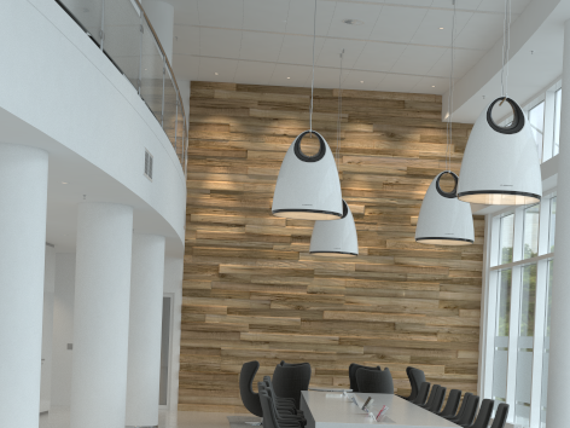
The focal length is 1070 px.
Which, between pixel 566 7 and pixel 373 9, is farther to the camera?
pixel 373 9

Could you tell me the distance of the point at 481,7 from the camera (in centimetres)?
1667

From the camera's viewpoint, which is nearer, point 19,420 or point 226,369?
point 19,420

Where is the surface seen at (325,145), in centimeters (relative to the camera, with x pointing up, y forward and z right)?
(82, 1337, 50)

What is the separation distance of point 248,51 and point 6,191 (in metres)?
11.2

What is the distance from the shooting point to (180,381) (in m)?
21.9

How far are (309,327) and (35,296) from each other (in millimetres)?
12874

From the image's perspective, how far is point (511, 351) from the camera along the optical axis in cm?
1993

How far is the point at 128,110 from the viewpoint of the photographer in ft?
38.7

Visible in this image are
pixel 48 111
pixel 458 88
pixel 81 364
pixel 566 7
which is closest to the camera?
pixel 48 111

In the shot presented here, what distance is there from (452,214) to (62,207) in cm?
542

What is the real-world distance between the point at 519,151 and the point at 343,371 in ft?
38.5

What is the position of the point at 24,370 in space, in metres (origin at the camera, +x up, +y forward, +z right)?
(-1.34, 9.28, -2.22)

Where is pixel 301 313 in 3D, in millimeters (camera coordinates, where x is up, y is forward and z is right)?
(-2036, 21965, 329)

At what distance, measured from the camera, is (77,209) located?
1343 cm

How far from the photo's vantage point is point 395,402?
14777 millimetres

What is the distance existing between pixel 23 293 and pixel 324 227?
10047 millimetres

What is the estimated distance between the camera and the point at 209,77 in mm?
22230

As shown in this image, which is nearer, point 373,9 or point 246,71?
point 373,9

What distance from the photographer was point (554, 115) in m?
18.8

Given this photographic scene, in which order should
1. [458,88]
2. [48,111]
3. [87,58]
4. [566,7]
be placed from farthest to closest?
1. [458,88]
2. [566,7]
3. [87,58]
4. [48,111]

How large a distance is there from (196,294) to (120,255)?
8909 mm

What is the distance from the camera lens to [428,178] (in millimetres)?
22215
